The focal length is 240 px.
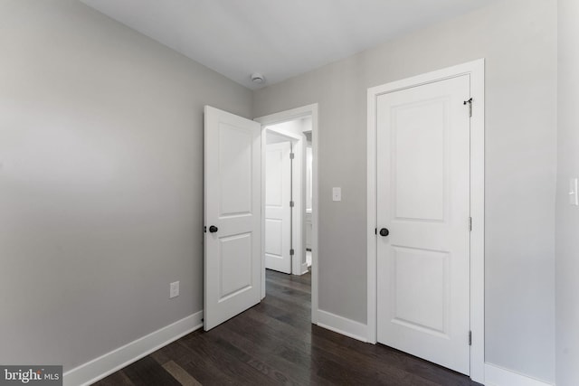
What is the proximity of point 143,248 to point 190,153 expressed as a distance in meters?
0.88

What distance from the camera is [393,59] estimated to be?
1.89 metres

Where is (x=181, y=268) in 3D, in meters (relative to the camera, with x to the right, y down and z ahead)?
(-0.95, 0.67, 2.09)

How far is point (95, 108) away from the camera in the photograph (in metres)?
1.58

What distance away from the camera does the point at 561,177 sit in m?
1.28

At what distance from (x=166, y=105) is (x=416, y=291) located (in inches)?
97.4

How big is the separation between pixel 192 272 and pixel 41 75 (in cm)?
171

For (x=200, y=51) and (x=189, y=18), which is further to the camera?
(x=200, y=51)

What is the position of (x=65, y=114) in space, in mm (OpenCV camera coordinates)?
(-1371, -482, 1463)

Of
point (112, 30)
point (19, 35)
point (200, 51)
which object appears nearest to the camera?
point (19, 35)

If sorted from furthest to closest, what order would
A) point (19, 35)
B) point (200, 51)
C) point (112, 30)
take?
point (200, 51), point (112, 30), point (19, 35)

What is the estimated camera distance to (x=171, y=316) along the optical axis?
2018 millimetres

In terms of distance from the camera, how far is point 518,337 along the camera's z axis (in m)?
1.45

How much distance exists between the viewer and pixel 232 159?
2.39 m

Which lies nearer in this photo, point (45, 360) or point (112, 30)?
point (45, 360)

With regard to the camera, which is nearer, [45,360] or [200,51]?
[45,360]

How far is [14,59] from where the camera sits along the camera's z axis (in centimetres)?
130

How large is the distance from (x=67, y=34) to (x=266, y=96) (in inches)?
64.6

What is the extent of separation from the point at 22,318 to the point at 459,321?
8.73 feet

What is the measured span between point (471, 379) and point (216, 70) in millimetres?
3184

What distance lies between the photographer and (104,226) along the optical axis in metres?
1.62

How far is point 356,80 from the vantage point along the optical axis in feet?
6.79

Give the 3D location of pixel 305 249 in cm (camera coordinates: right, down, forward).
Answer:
(25, 88, 374)
